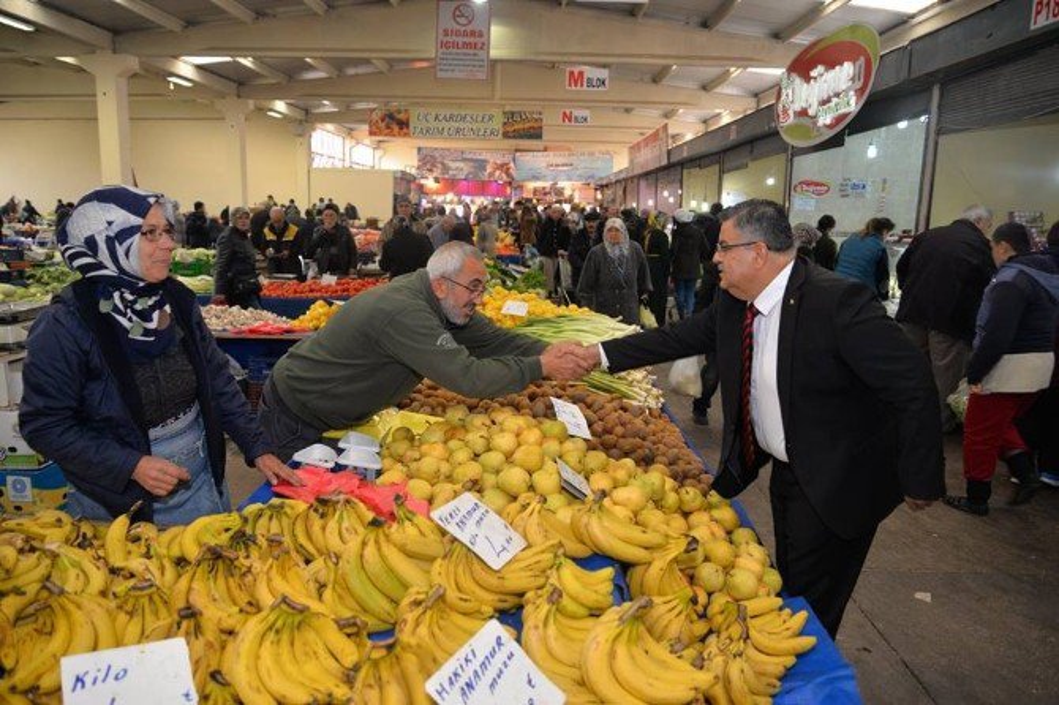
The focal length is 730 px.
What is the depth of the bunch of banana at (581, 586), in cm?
166.0
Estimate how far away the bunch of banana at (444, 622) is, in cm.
146.2
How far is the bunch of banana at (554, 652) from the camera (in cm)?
147.9
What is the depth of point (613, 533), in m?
2.08
